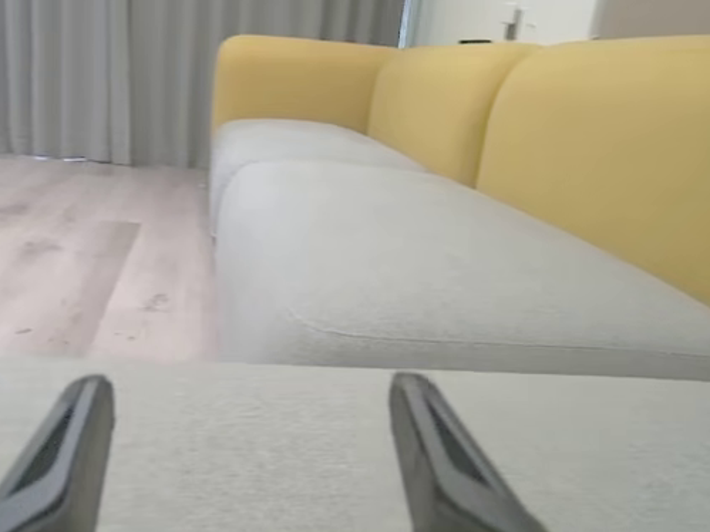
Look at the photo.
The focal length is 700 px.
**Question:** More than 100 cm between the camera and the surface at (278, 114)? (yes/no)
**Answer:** yes

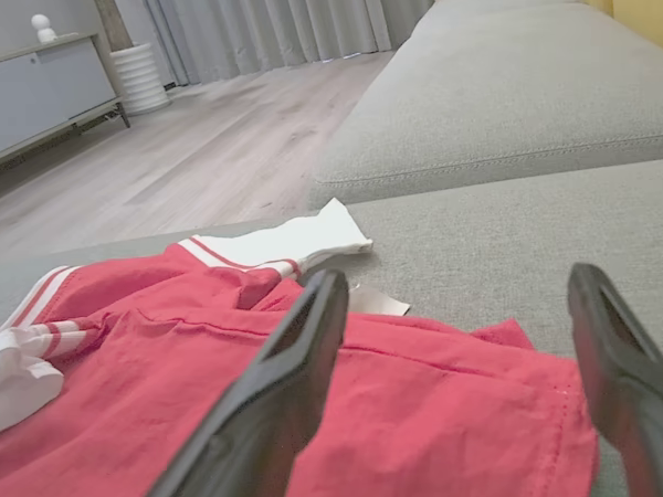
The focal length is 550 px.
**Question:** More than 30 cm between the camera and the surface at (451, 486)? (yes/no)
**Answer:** no

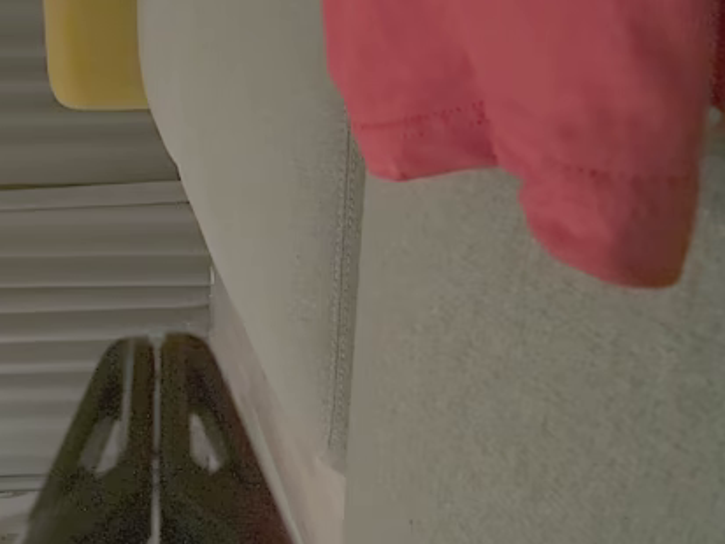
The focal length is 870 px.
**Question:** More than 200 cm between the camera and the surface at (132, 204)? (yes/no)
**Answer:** yes

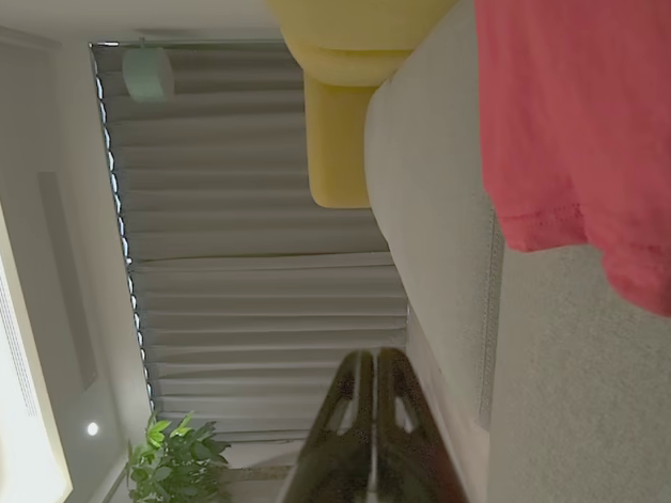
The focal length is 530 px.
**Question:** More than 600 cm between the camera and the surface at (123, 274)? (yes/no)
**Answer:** no

